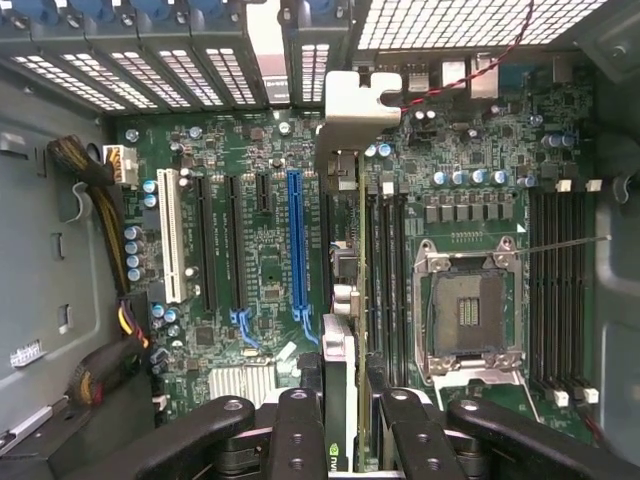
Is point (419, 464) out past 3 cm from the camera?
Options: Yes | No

Yes

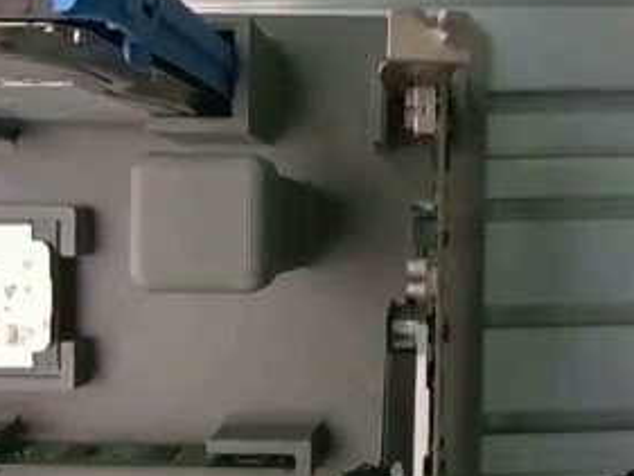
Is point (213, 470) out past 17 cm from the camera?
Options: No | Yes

Yes

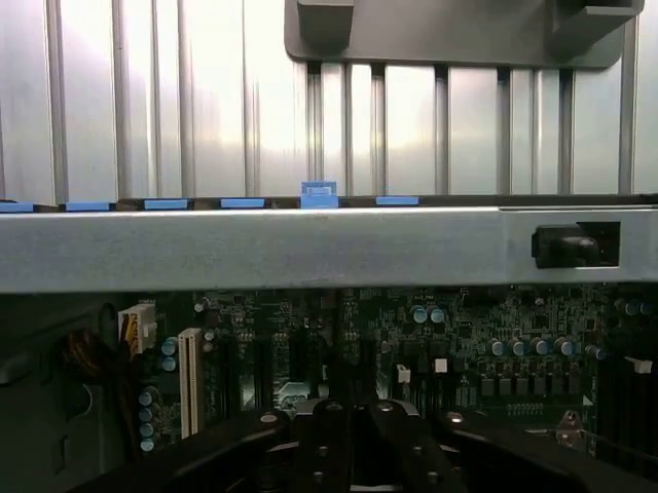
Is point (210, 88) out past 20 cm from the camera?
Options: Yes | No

Yes

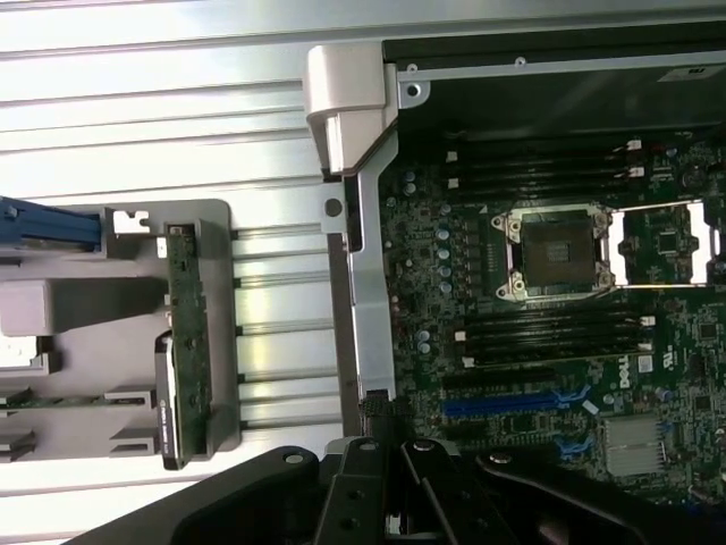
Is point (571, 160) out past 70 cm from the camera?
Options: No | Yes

No

